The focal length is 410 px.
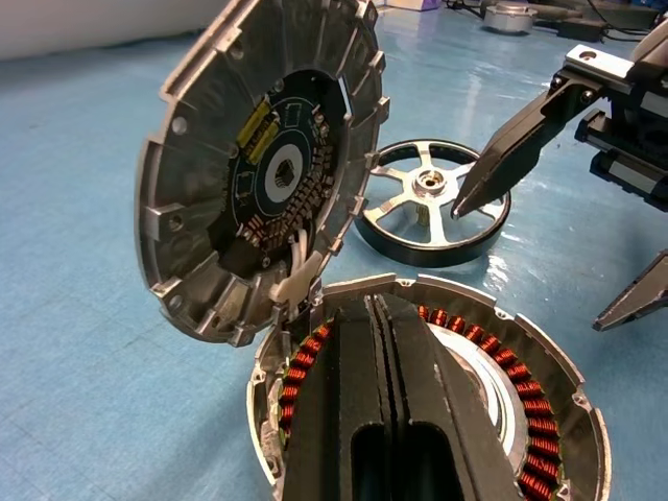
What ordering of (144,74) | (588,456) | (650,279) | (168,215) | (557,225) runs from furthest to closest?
(144,74) → (557,225) → (650,279) → (588,456) → (168,215)

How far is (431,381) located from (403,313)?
20 mm

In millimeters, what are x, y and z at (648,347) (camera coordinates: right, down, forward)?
(136, 40, 176)

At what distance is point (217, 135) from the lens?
0.078m

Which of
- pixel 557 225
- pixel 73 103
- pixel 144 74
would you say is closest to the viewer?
pixel 557 225

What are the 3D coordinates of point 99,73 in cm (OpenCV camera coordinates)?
(-25.3, -19.7, 43.9)

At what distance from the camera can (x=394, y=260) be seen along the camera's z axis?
210mm

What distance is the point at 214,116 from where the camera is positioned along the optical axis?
0.247 ft

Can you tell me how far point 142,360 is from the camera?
0.156 meters

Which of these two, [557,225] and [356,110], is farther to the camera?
[557,225]

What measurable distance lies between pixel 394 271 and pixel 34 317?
0.518ft

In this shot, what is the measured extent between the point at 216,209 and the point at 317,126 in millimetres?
43

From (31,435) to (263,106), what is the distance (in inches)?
5.03

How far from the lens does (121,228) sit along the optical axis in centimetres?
22.1

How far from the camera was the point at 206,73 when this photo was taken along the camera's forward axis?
0.070 m

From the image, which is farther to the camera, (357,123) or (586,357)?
(586,357)

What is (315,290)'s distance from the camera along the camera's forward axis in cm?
14.1

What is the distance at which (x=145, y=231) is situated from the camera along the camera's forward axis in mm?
72

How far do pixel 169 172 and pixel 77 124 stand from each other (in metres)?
0.326

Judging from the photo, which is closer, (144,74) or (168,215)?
(168,215)

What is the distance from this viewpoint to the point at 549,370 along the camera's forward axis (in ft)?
0.423

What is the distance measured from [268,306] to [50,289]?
122mm

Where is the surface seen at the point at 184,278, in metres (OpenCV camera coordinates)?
(-0.031, 0.005, 0.085)
